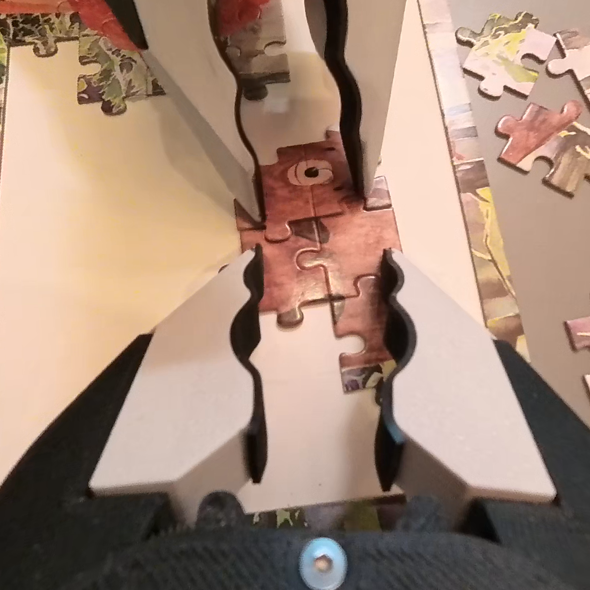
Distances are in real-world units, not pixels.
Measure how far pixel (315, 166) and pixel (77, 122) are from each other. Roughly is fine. Straight-line distance, pixel (315, 166) to pixel (77, 122): 11 centimeters.
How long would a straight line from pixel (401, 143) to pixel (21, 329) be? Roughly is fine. The straight-line distance between pixel (401, 143) and pixel (21, 329) is 17 centimeters.
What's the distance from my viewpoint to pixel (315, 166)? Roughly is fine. Pixel (315, 166) has a depth from the camera of 17 centimeters.
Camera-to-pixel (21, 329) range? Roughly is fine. The distance between the camera and pixel (21, 329) comes out to 16 centimeters.
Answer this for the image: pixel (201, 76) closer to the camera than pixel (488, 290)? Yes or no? Yes
